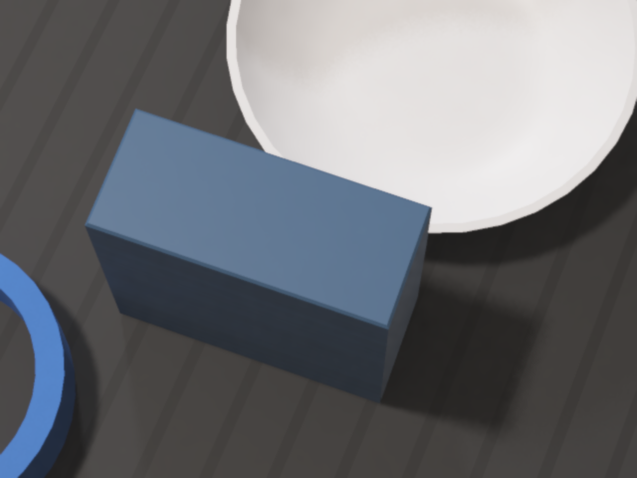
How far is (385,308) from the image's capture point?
447 mm

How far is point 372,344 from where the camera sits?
464 mm

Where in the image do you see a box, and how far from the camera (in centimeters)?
(259, 254), 45.3 centimeters

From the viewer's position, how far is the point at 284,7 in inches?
21.94

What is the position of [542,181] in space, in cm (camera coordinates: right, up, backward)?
(7.3, 1.9, -53.0)

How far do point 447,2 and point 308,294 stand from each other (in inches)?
6.35

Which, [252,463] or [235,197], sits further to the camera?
[252,463]

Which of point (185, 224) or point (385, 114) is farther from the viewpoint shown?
point (385, 114)

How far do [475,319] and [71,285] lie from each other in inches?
5.23

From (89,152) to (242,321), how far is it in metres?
0.100

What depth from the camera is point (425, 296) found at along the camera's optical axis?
1.759 feet

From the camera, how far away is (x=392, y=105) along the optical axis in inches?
21.85

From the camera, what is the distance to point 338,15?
1.859ft

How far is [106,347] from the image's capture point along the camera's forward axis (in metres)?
0.531

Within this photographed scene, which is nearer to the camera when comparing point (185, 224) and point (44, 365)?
point (185, 224)

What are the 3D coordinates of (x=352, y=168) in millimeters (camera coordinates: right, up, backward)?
(11, 23, -542)

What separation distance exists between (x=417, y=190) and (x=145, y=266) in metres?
0.109

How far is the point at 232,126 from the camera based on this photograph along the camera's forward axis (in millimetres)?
557
